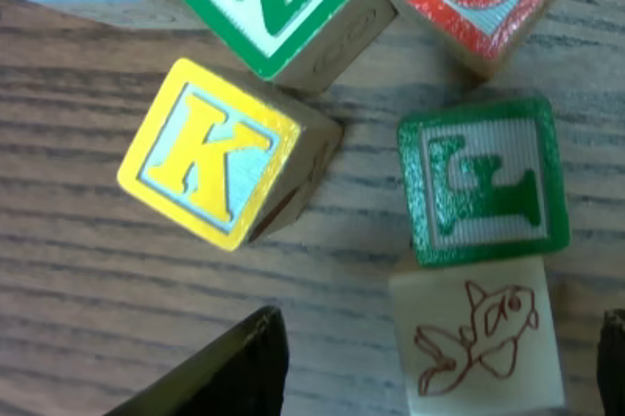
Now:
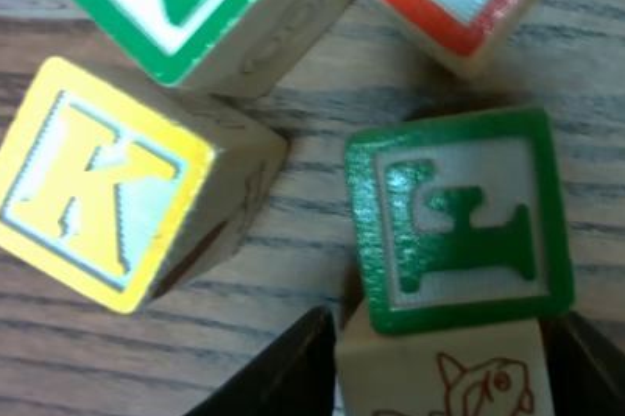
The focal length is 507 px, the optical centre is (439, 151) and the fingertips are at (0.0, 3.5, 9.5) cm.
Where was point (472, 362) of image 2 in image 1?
[492, 289]
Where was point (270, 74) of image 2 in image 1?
[331, 73]
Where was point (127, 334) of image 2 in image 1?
[209, 284]
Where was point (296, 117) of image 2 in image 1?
[349, 108]
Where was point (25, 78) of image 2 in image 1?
[132, 77]
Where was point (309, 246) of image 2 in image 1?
[358, 213]
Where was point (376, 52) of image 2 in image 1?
[414, 56]
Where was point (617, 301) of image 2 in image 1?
[609, 260]
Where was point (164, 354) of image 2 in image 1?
[238, 301]
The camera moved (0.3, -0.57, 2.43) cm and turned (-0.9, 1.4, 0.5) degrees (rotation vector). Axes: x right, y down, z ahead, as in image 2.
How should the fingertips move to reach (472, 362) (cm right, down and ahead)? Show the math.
In image 1: (492, 289)
Lens distortion: small
Corrected for the turn = (492, 289) rotated by (0.9, -1.4, -0.5) degrees = (480, 280)
Disparity in y = 280 − 362 = -82 px
Pixels from centre = 280 − 151 = 129 px
Depth = (focal length × move down − pixels from centre × move ahead) / disparity = (507 × (-0.57) − 129 × 2.43) / (-82) = (-288.99 − 313.47) / (-82) = -602.46 / (-82) = 7.3 cm
Right of the camera = (x − centre x) × depth / focal length = (472 − 439) × 7.3 / 507 = 0.5 cm
Down from the camera = (y − centre y) × depth / focal length = (362 − 151) × 7.3 / 507 = 3.0 cm
From the fingertips = (right, down, depth) − fingertips = (0.5, 3.0, 7.3) − (0.0, 3.5, 9.5) = (0.5, -0.5, -2.2) cm
Would the fingertips close on that exact spot? maybe
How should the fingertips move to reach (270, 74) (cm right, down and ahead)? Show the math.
In image 1: (331, 73)
Lens distortion: small
Corrected for the turn = (331, 73) rotated by (0.9, -1.4, -0.5) degrees = (317, 65)
Disparity in x = 317 − 270 = 47 px
Pixels from centre = 317 − 439 = -122 px
Depth = (focal length × move right − pixels from centre × move ahead) / disparity = (507 × 0.3 − (-122) × 2.43) / 47 = (152.1 − (-296.46)) / 47 = 448.56 / 47 = 9.5 cm
Right of the camera = (x − centre x) × depth / focal length = (270 − 439) × 9.5 / 507 = -3.2 cm
Down from the camera = (y − centre y) × depth / focal length = (74 − 151) × 9.5 / 507 = -1.4 cm
From the fingertips = (right, down, depth) − fingertips = (-3.2, -1.4, 9.5) − (0.0, 3.5, 9.5) = (-3.2, -4.9, 0.0) cm
Would the fingertips close on that exact spot? no
